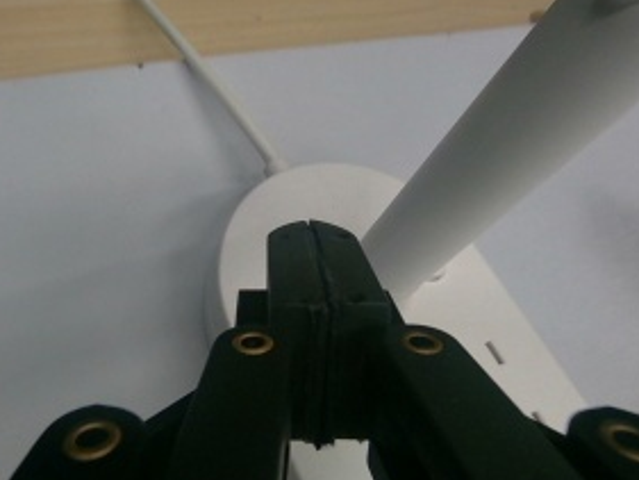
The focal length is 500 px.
What's the camera depth reading for pixel (112, 62) in mm? Number only.
=> 242
how far past pixel (276, 219) is pixel (314, 30), depth-wise
In mm, please. Number only.
=> 149
Find a white tube. Give the pixel, then the depth in mm.
=> (530, 130), 95 millimetres
